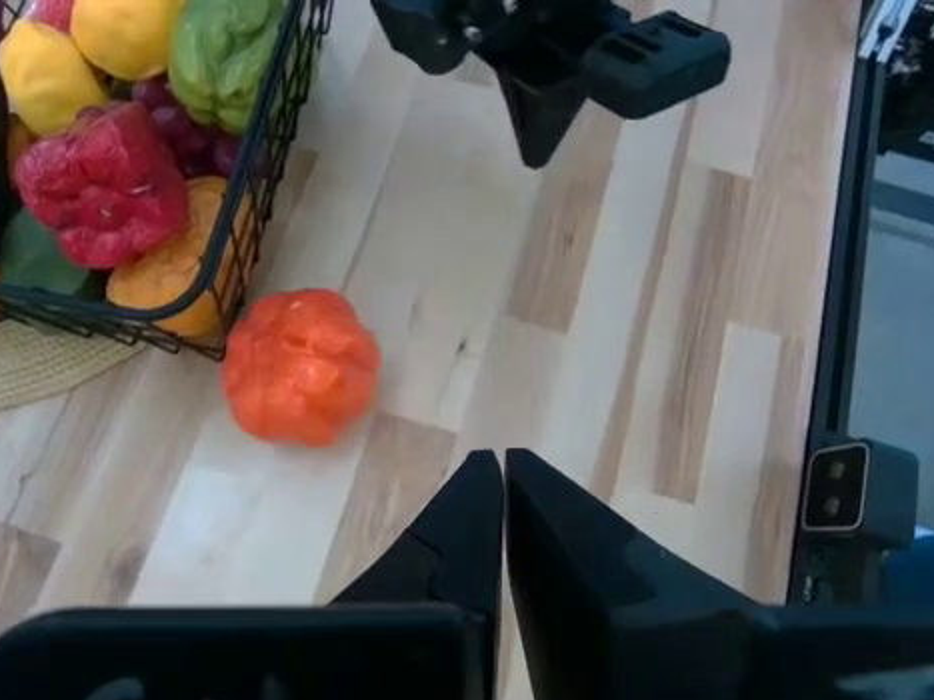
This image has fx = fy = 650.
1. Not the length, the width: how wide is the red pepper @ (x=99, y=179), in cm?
6.5
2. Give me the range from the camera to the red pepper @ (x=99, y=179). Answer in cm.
27.6
